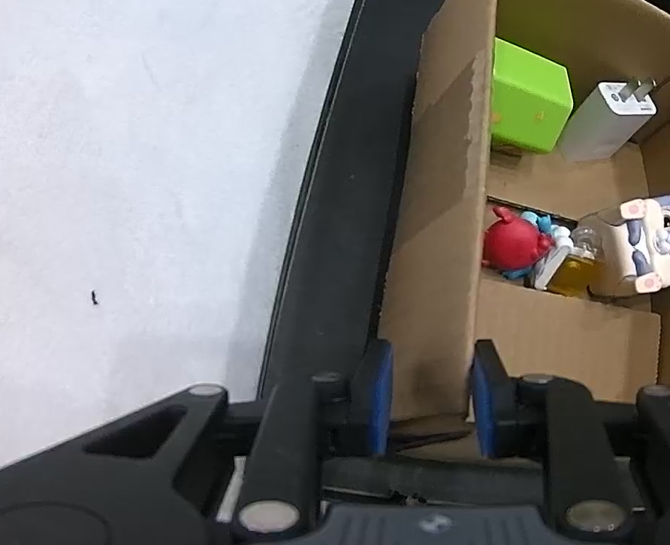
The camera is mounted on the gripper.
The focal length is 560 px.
What's the z-distance of the surface at column 86, row 229 from the camera, in centimetres? about 22.9 cm
How far is the surface at column 40, row 301 from me, looking through this camera, in centimetres? about 21.5 cm
The surface at column 176, row 258 and the surface at column 327, row 62: which is further from the camera? the surface at column 327, row 62
Which object lies further away from the lens, the surface at column 396, row 101 or the surface at column 328, row 364? the surface at column 396, row 101
Estimate how far from the lens the surface at column 21, row 196 is. Measure in centimetres. about 22.5 cm
What's the spatial distance between the surface at column 21, row 196 and the surface at column 327, row 62, in centimetres? about 17.0 cm
